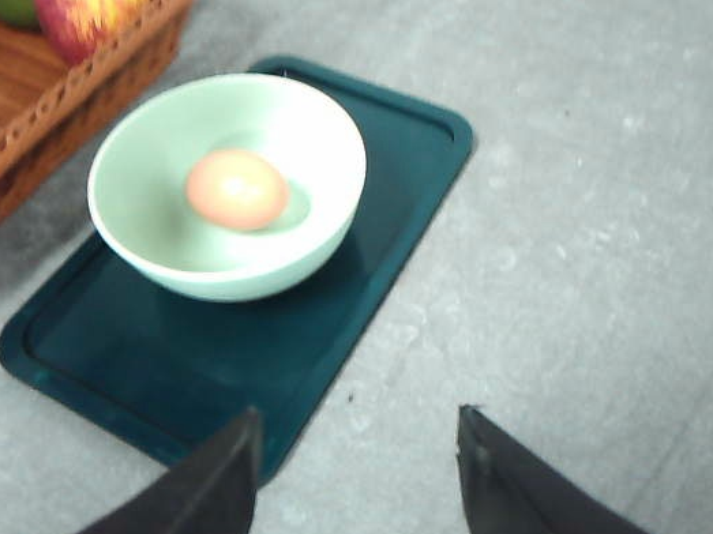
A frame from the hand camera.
At what distance from the camera does the spot at pixel [315, 252] appear (mm)? Answer in a sentence.
The spot at pixel [315, 252] sits about 281 mm away.
checking depth order, the spot at pixel [315, 458] or the spot at pixel [498, 501] nearer the camera? Tell me briefly.
The spot at pixel [498, 501], I think.
In this picture, how far from the camera is the spot at pixel [107, 353] (mm)? Answer in a sentence.
It's 315 mm away.
Tell me which of the spot at pixel [428, 150] and the spot at pixel [123, 301] sits nearer to the lens. Answer in a sentence.
The spot at pixel [123, 301] is closer.
How far does the spot at pixel [507, 198] lie from the point of view of this shot (mm)? Answer in a sentence.
It's 369 mm away.
Straight-line distance, the spot at pixel [507, 198] to the spot at pixel [107, 353] (mm)? Tell me briefly.
Roughly 240 mm in a straight line.
In the actual world, the spot at pixel [498, 501] is how far from the spot at pixel [123, 301] (mm)? Answer in a sentence.
The distance is about 280 mm.
